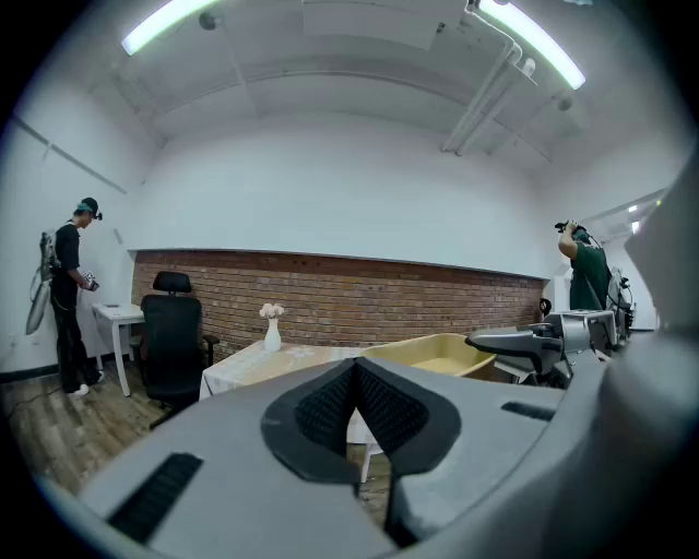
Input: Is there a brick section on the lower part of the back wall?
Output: Yes, the lower part of the back wall is brick.
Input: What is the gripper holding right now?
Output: Nothing, it's empty.
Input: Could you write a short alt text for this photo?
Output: A wide-angle gripper view of a room with two people wearing head-mounted gear, a dark office chair, and a table with flowers in a white vase.
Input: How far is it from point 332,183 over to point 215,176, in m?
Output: Measured point to point, point 332,183 and point 215,176 are 1.23 meters apart.
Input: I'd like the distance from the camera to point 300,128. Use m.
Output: The camera's distance to point 300,128 comes out to 1.35 meters.
